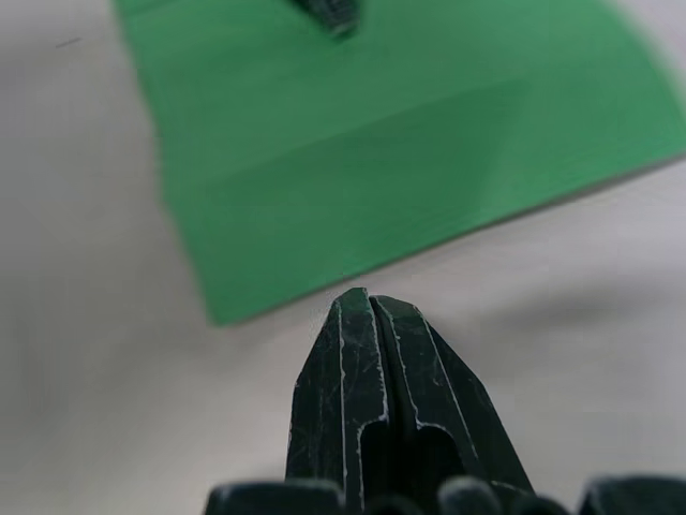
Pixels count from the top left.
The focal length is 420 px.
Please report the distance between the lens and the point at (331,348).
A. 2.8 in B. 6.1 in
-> A
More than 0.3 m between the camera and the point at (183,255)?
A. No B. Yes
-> A
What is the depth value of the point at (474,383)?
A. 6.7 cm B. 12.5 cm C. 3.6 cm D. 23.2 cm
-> A
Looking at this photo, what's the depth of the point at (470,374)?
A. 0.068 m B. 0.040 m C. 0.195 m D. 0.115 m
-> A
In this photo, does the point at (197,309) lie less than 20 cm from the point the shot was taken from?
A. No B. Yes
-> B
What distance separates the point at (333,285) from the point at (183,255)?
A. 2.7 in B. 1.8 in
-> B
